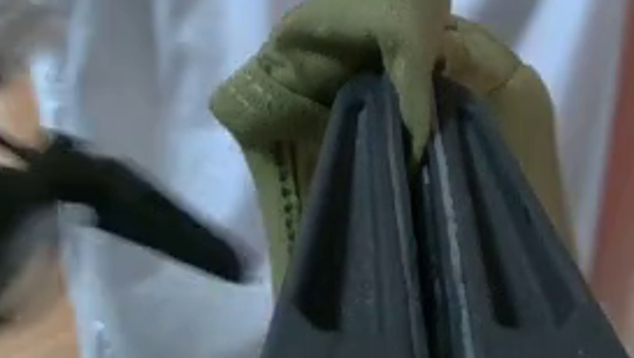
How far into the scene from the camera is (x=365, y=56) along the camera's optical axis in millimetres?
122

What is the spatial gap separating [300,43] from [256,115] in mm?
15

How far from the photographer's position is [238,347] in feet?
2.418

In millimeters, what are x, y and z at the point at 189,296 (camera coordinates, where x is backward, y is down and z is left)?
(-702, 106, 115)

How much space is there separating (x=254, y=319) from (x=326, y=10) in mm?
621

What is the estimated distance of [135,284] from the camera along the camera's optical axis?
689 mm

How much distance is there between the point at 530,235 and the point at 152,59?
1.708 feet

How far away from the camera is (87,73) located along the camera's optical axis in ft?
1.807

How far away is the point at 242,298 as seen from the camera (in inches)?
27.85

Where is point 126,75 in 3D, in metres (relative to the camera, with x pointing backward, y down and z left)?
(-0.574, -0.079, 0.143)

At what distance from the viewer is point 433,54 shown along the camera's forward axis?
0.118m

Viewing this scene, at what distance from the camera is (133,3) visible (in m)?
0.548

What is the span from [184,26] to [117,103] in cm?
7.9

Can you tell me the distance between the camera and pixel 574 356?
8.0cm

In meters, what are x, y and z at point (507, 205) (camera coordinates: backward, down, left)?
(-0.100, 0.004, -0.026)

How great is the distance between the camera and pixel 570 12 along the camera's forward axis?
21.95 inches
